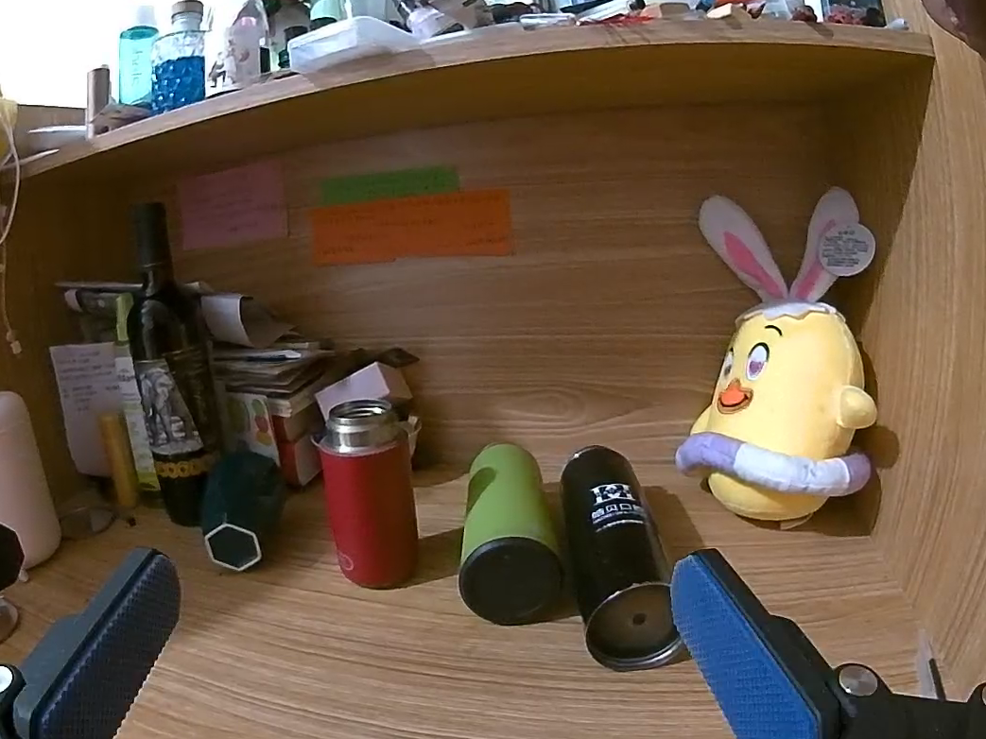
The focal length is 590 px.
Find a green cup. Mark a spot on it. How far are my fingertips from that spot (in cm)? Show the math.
Where the fingertips would meet: at (428, 552), depth: about 12.9 cm
Green cup: at (510, 576), depth: about 34.2 cm
Forward = object depth - fingertip depth = 34.2 - 12.9 = 21.3 cm
Right of the fingertips: about 5.2 cm
Down from the fingertips: about 7.7 cm
Straight-line distance = sqrt(forward^2 + right^2 + down^2) = sqrt(21.3^2 + 5.2^2 + 7.7^2) = 23.2 cm
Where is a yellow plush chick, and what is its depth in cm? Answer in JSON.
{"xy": [789, 393], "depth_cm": 36.6}
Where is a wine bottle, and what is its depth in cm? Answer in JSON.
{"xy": [169, 342], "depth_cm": 47.2}
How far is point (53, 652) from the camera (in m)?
0.071
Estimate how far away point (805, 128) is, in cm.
41.8
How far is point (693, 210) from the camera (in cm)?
48.3
